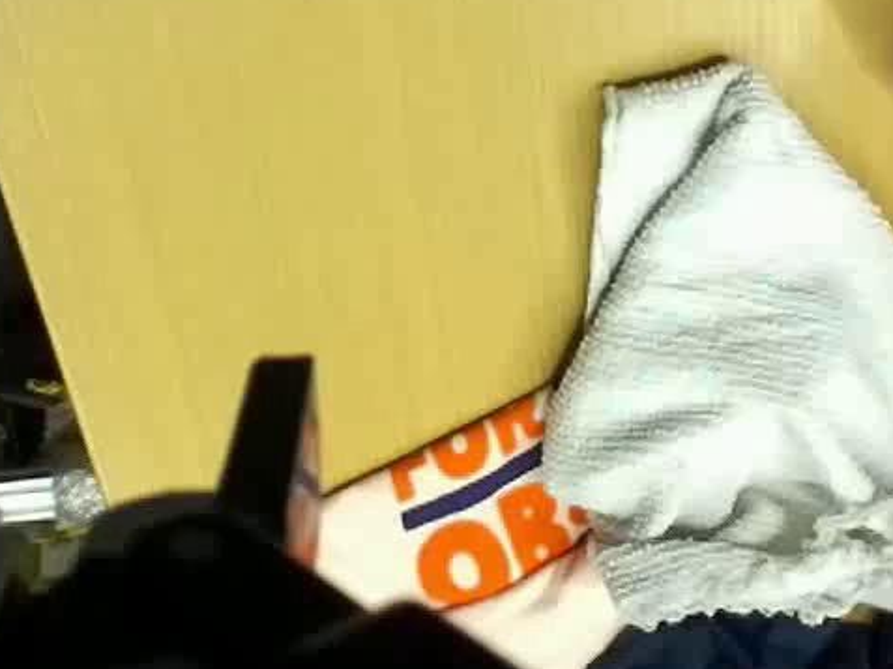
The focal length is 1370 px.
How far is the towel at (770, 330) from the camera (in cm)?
64.1
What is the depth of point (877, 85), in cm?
61.0
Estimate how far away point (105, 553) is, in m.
0.115
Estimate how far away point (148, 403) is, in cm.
59.4
